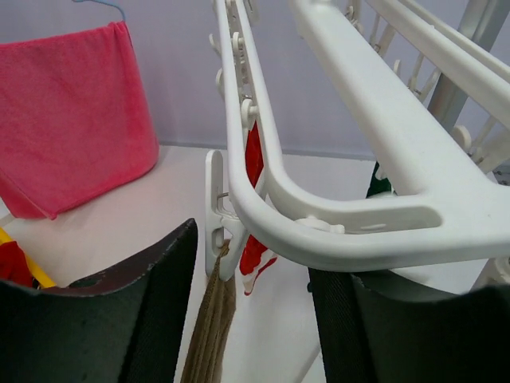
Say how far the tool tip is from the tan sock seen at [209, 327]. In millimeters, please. 47
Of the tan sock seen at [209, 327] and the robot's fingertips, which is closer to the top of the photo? the robot's fingertips
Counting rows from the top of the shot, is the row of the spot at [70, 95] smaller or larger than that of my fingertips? smaller
